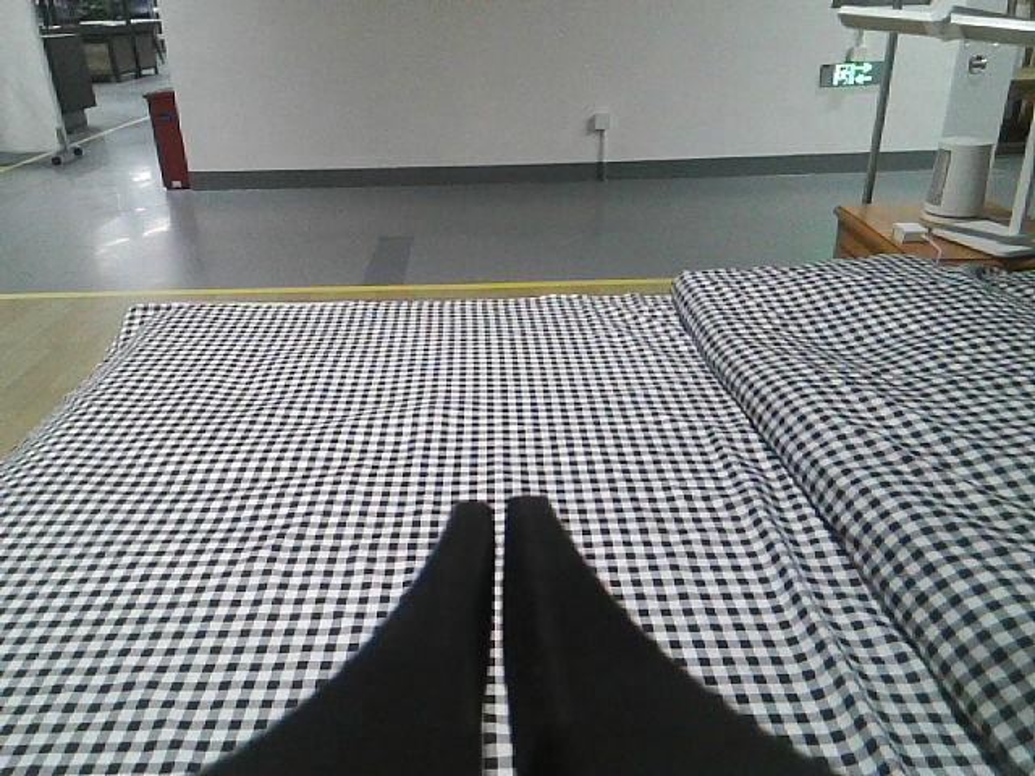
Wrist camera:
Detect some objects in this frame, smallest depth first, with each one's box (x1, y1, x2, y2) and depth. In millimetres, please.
black and white checkered tablecloth: [0, 296, 991, 774]; 902 mm
black and white checkered tablecloth: [674, 257, 1035, 774]; 972 mm

